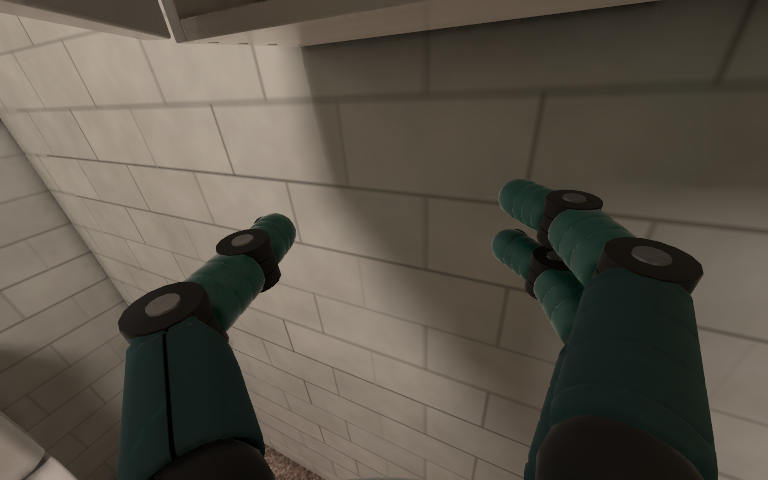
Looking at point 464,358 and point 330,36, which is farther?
point 464,358

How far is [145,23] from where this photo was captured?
159 mm

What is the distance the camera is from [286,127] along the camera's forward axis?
35.9 centimetres

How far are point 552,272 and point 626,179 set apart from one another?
0.20 metres

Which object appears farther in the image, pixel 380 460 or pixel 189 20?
pixel 380 460

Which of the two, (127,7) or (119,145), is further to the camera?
(119,145)

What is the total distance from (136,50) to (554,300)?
57.6 cm

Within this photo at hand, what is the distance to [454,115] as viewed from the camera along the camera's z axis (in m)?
0.27

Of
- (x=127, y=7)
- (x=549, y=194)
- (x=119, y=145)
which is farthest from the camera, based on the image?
(x=119, y=145)

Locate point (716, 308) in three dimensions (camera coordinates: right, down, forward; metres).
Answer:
(0.290, 0.060, 0.256)

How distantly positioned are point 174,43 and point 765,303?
662mm

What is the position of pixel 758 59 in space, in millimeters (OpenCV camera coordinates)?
(231, -111, 181)

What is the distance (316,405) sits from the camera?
73.9 cm

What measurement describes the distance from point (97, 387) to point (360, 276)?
1.15 m

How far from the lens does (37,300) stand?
2.684 feet

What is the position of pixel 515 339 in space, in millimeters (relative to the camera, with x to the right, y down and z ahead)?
(165, 124, 367)

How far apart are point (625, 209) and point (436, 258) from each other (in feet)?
0.61

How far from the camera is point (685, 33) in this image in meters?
0.19

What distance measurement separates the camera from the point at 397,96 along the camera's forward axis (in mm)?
285

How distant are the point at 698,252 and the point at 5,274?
4.407ft

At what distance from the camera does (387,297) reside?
0.43 metres

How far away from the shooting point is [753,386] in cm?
27.4

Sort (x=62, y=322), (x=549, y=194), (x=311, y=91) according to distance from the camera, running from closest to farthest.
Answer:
(x=549, y=194) → (x=311, y=91) → (x=62, y=322)
